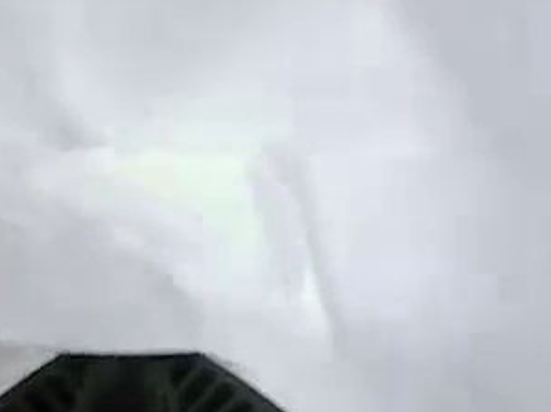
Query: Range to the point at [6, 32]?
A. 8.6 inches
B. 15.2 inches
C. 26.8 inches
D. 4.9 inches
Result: D
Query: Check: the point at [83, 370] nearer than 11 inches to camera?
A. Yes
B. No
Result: A
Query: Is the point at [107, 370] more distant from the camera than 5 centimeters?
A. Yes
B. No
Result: A
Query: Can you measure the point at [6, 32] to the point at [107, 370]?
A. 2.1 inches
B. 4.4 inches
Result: A
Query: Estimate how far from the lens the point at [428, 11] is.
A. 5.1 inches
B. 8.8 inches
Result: A
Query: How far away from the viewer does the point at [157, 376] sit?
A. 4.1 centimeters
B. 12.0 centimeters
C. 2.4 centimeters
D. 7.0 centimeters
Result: B
